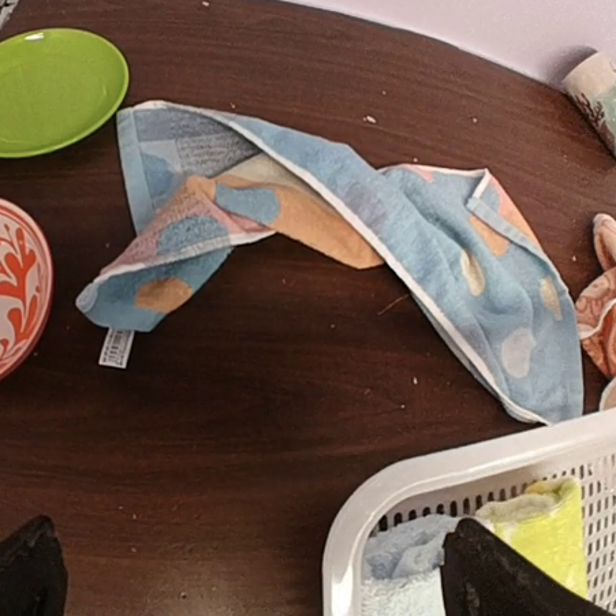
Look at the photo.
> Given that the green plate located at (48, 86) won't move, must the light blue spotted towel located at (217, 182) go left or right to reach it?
Left
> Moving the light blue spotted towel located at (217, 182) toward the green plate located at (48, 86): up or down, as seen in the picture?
Up
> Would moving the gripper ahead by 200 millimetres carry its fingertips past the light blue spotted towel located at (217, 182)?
No
